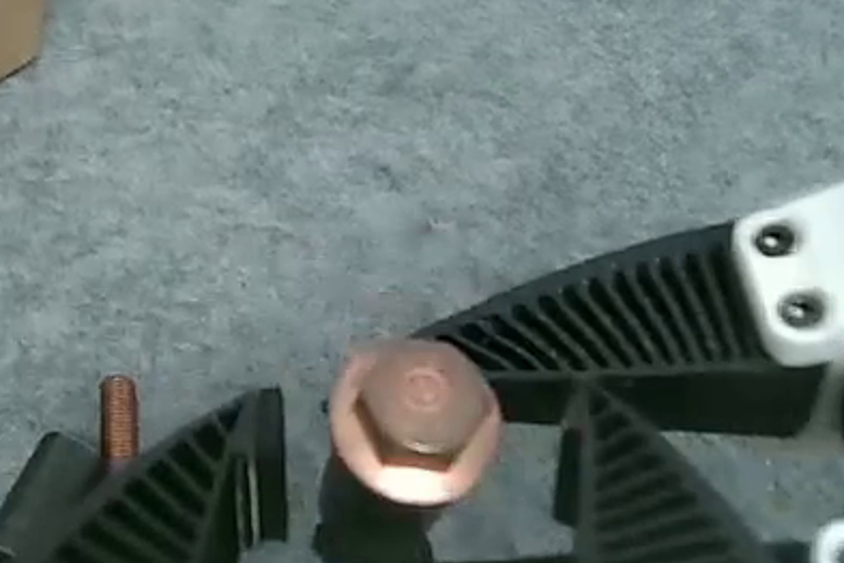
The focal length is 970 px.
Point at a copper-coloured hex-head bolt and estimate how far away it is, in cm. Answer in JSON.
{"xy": [415, 407], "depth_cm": 11.6}
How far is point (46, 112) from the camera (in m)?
0.338
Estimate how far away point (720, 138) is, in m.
0.435
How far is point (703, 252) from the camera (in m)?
0.135
